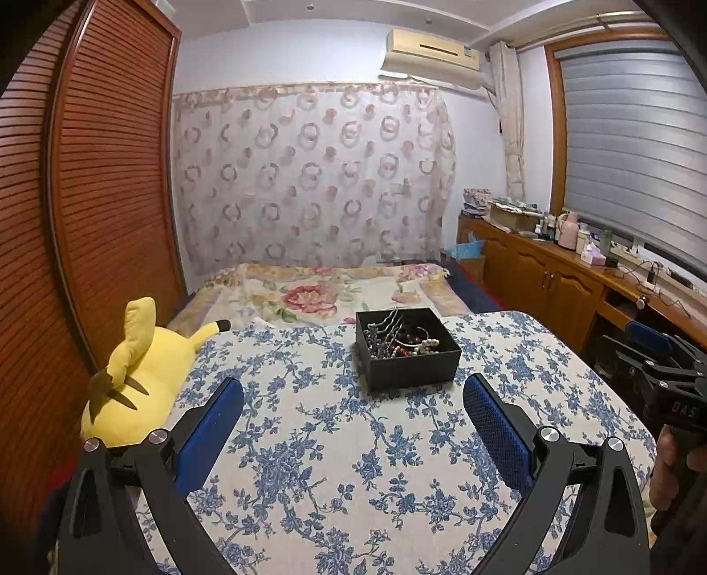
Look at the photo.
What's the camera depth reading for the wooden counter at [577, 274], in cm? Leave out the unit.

111.1

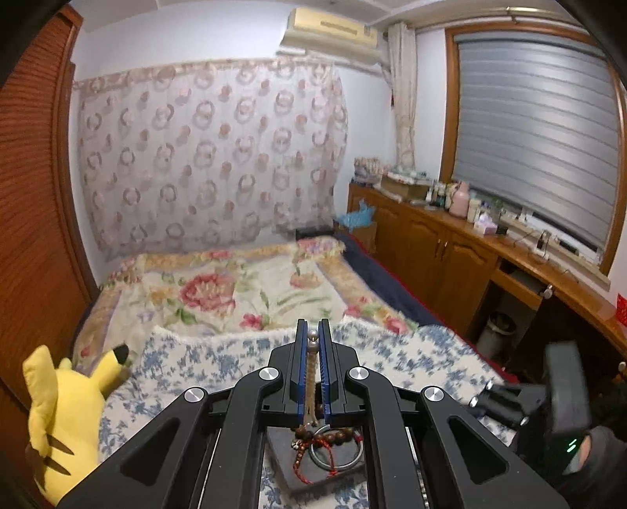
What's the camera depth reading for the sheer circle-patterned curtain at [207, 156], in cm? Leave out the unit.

159.3

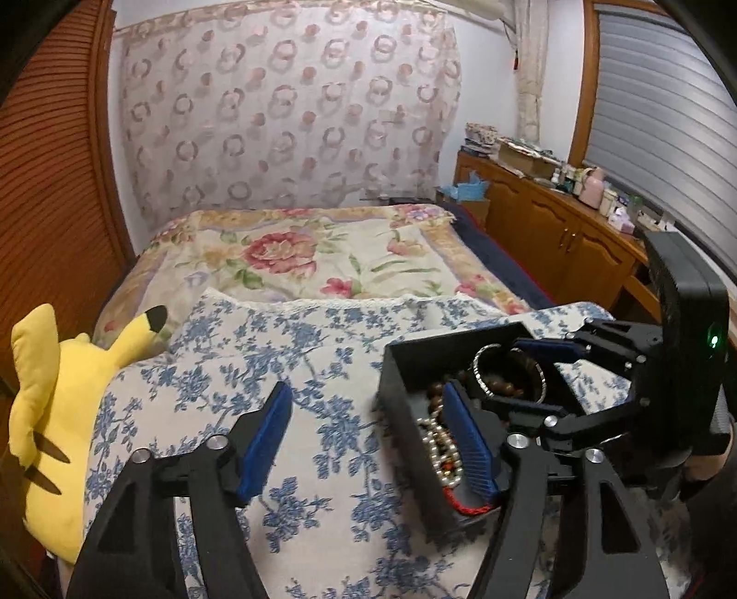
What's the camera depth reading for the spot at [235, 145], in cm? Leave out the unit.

141.8

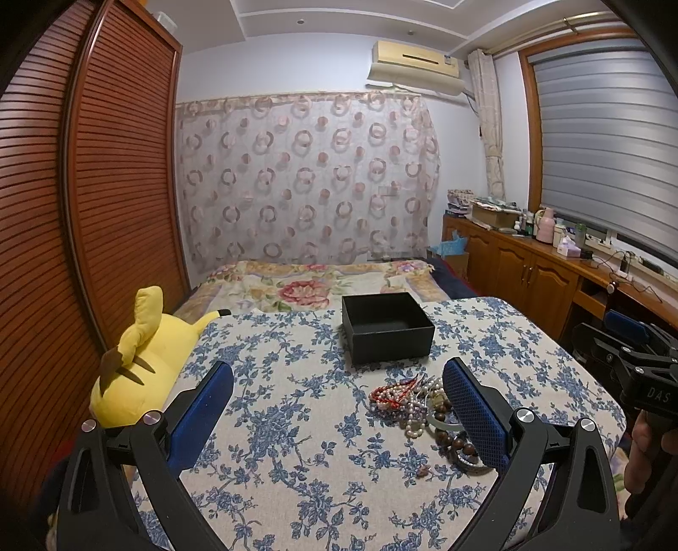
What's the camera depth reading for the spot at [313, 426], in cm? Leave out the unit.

28.1

